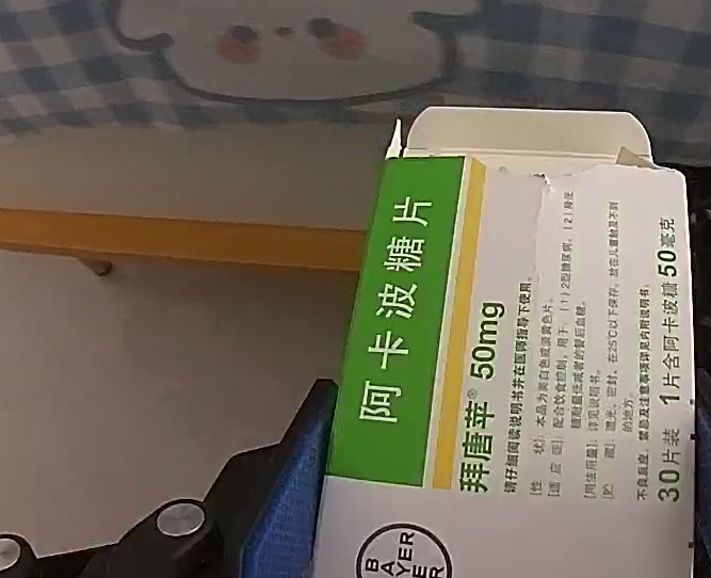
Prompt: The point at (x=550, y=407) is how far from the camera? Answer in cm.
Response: 10.0 centimetres

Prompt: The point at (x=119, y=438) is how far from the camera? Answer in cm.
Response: 54.1 centimetres

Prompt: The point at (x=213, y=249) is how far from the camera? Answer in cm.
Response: 41.0 centimetres

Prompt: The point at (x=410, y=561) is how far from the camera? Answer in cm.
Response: 9.6 centimetres

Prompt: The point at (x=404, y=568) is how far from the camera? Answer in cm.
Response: 9.6 centimetres

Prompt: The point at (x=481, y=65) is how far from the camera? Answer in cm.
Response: 19.5 centimetres

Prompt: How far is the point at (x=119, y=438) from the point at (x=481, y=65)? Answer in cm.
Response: 47.1 centimetres

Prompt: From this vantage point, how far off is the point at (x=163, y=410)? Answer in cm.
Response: 54.5 centimetres

